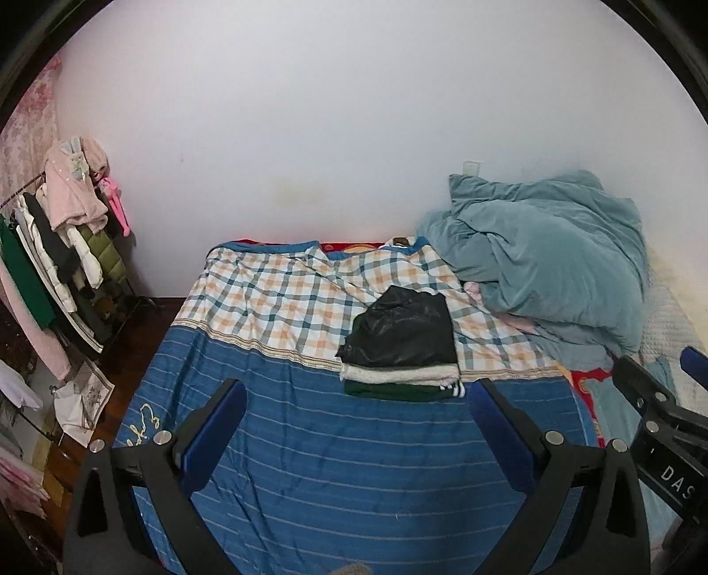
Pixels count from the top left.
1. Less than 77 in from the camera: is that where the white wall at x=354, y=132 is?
yep
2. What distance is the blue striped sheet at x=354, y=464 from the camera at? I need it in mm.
roughly 565 mm
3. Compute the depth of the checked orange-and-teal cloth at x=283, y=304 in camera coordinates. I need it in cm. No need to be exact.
roughly 102 cm
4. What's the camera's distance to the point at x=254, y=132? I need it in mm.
roughly 1019 mm
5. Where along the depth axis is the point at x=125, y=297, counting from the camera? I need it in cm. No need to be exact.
roughly 155 cm
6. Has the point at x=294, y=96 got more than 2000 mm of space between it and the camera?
nope
